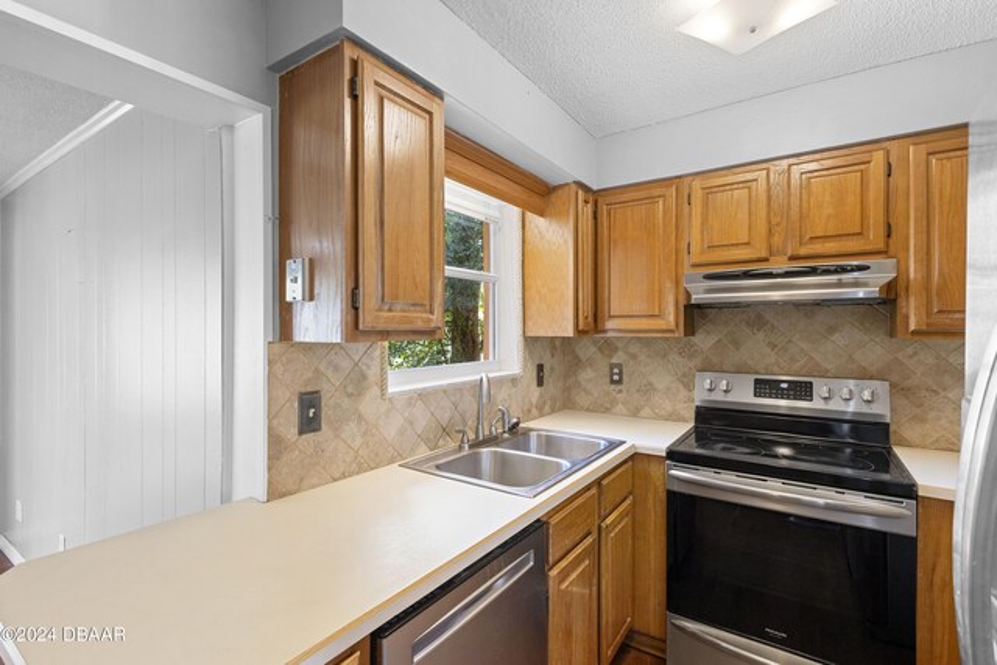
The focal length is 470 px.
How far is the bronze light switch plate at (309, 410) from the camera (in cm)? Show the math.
Edge pixels: (309, 390), (309, 434)
Physical size ≈ 13.3 cm
Apparent size = 434 - 390 = 44 px
Depth = focal length · physical size / apparent size = 470 · 13.3 / 44 = 142.1 cm
